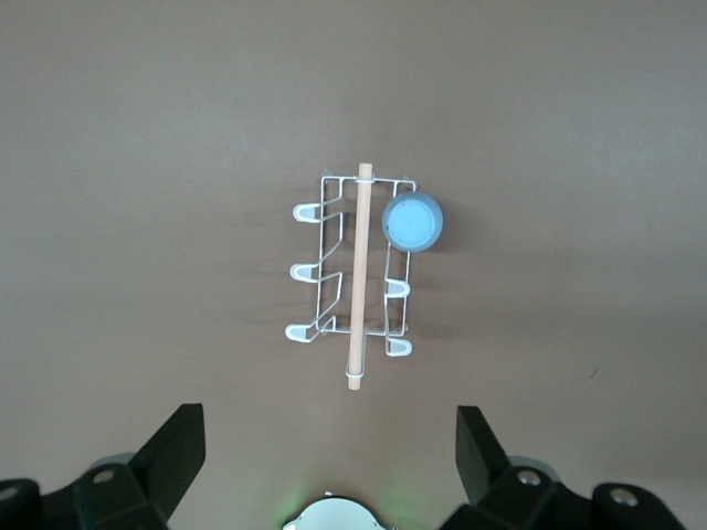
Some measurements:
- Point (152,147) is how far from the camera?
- About 61.6 cm
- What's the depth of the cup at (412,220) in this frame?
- About 45.5 cm
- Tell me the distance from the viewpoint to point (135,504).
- About 9.0 cm
